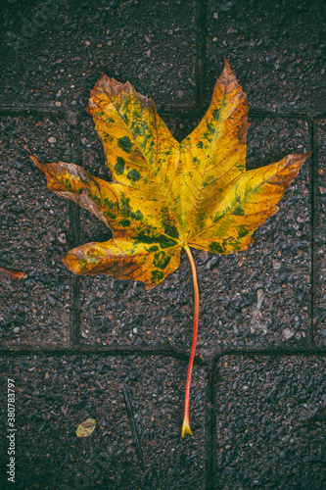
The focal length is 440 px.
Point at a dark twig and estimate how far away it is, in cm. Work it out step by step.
Position in the image: (133, 425)
Edges: (123, 383), (143, 469)
Apparent size = sqrt((143 - 123)**2 + (469 - 383)**2) = 88 px
Actual size ~ 7.8 cm
Distance from the camera = focal length * actual size / apparent size = 440 * 7.8 / 88 = 39.0 cm
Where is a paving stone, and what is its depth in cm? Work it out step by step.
Position in the image: (223, 281)
Edges: (84, 342), (307, 211)
Apparent size = sqrt((307 - 84)**2 + (342 - 211)**2) = 259 px
Actual size ~ 23.2 cm
Distance from the camera = focal length * actual size / apparent size = 440 * 23.2 / 259 = 39.4 cm
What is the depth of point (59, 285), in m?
0.393
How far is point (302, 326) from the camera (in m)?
0.397
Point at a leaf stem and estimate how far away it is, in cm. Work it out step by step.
Position in the image: (193, 345)
Edges: (187, 433), (189, 249)
Apparent size = sqrt((189 - 187)**2 + (433 - 249)**2) = 184 px
Actual size ~ 15.2 cm
Distance from the camera = focal length * actual size / apparent size = 440 * 15.2 / 184 = 36.3 cm
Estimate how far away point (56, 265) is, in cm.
39.2
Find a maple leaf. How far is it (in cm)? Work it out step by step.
Position in the image: (169, 187)
Edges: (64, 261), (246, 137)
Apparent size = sqrt((246 - 64)**2 + (261 - 137)**2) = 220 px
Actual size ~ 16.8 cm
Distance from the camera = focal length * actual size / apparent size = 440 * 16.8 / 220 = 33.6 cm
